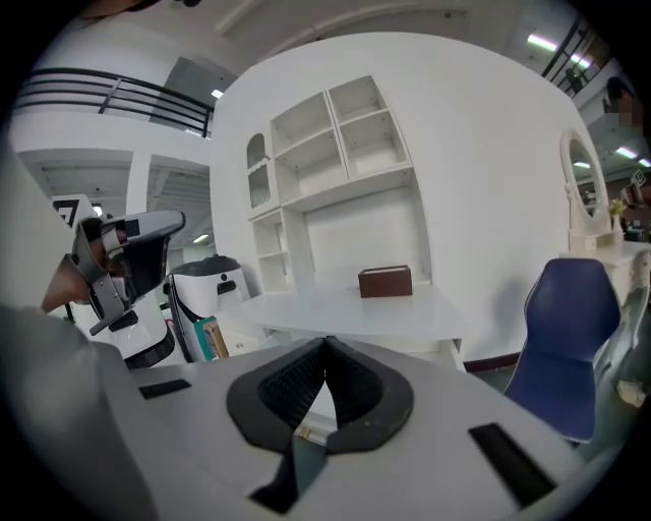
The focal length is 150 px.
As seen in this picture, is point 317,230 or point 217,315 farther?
point 317,230

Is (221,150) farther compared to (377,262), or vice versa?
(221,150)

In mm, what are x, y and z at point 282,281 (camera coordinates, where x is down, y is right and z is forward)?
(151, -330, 1102)

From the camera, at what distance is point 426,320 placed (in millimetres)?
331

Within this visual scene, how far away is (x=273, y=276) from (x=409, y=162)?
1.010m

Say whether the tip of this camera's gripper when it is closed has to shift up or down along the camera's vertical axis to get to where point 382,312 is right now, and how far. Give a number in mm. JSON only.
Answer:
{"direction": "down", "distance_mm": 102}

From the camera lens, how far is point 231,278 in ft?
3.378

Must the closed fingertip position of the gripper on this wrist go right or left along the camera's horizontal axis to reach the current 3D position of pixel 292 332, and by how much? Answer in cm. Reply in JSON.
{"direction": "left", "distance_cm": 9.6}

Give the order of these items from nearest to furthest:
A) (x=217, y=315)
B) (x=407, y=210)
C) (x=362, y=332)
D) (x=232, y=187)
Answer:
(x=362, y=332) → (x=217, y=315) → (x=407, y=210) → (x=232, y=187)

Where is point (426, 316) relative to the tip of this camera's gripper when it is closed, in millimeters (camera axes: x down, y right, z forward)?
(92, 266, 238)

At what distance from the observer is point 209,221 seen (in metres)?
3.650

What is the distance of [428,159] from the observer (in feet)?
2.103

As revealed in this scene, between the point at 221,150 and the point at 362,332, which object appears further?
the point at 221,150

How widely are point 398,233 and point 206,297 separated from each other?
1242 millimetres

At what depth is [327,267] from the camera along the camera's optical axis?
3.302 ft

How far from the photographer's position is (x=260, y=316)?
550mm

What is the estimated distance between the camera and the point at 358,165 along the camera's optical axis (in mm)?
819

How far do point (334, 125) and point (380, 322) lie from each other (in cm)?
87.3

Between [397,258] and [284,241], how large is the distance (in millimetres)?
782

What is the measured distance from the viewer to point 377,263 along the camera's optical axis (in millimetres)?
868

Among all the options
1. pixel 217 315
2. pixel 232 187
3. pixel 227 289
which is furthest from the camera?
pixel 232 187

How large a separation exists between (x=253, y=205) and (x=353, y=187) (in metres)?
0.618

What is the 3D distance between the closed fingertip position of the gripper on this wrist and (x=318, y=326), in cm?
34.2

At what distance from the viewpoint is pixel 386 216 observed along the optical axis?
815 mm

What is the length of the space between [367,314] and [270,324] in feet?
1.042

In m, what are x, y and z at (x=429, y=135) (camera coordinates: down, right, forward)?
(-0.688, 0.564, 0.608)

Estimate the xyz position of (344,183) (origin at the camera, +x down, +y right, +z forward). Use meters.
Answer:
(-0.351, 0.078, 0.650)
